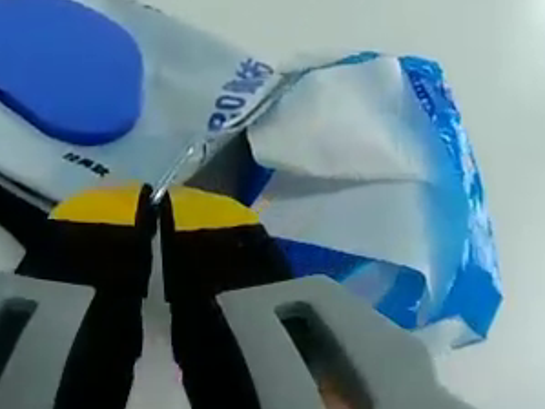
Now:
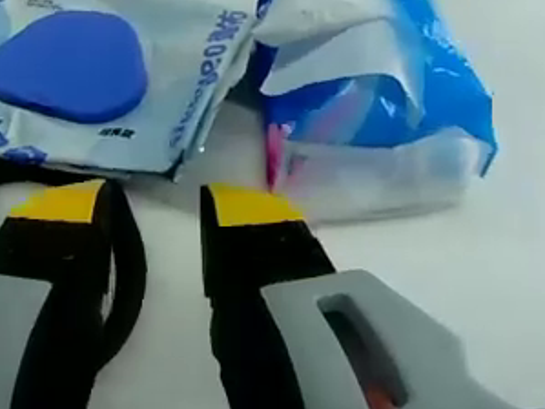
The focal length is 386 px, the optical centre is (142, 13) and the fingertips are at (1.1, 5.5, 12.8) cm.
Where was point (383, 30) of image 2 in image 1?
[416, 198]
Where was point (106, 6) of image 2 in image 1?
[112, 11]
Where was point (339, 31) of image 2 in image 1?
[362, 183]
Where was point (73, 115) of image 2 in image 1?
[38, 120]
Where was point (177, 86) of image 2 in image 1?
[175, 136]
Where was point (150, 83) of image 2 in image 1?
[142, 117]
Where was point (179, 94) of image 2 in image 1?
[174, 145]
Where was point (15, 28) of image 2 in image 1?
out of view
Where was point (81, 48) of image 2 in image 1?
[72, 47]
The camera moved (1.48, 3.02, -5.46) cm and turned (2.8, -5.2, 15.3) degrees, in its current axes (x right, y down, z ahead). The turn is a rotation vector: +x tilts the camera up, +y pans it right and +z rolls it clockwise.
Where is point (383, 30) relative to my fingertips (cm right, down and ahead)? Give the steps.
Match in image 1: (416, 198)
Lens distortion: too large to triangulate
Estimated depth ≈ 13.3 cm
Right of the camera ≈ 9.7 cm
Down from the camera ≈ 0.7 cm
Offset = (right, down, depth) - fingertips = (9.7, 0.7, 13.3) - (1.1, 5.5, 12.8) = (8.6, -4.8, 0.5) cm
Would closing now pinch that exact spot? no
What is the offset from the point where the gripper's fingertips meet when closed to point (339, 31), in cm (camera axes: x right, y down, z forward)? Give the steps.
Match in image 1: (362, 183)
Lens distortion: too large to triangulate
Estimated depth ≈ 14.3 cm
Right of the camera ≈ 8.1 cm
Down from the camera ≈ 0.8 cm
Offset = (right, down, depth) - fingertips = (8.1, 0.8, 14.3) - (1.1, 5.5, 12.8) = (7.0, -4.7, 1.5) cm
Would closing now pinch that exact spot? no
